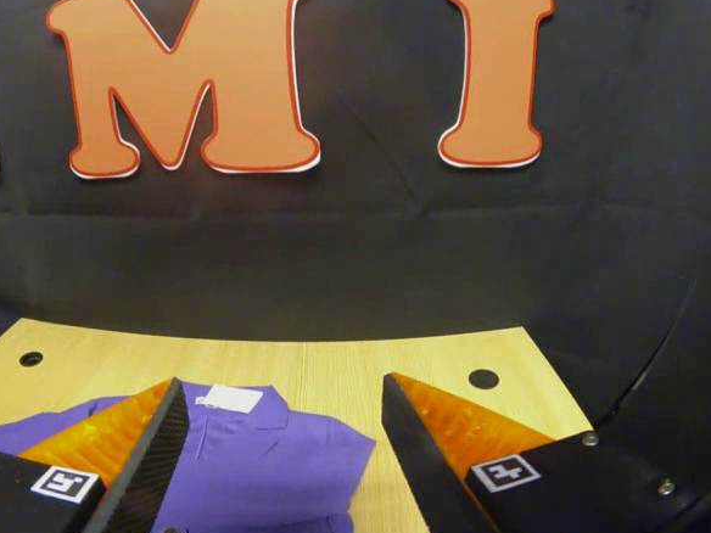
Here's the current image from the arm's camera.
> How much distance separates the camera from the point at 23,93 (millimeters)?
349
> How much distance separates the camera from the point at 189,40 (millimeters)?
355
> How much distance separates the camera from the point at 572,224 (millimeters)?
602
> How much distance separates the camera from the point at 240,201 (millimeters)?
513
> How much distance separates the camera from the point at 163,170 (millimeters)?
466
